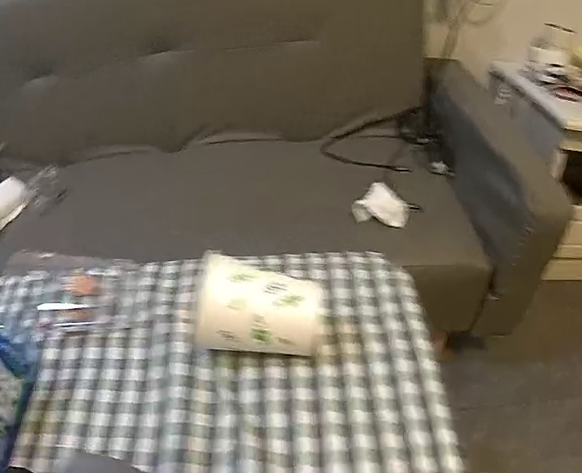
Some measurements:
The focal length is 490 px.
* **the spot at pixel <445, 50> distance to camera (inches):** 44.5
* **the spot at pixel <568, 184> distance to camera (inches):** 48.1
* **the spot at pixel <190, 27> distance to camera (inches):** 39.5
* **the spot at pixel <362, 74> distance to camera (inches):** 41.9
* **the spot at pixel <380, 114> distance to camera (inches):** 43.5
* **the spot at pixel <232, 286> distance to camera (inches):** 12.7
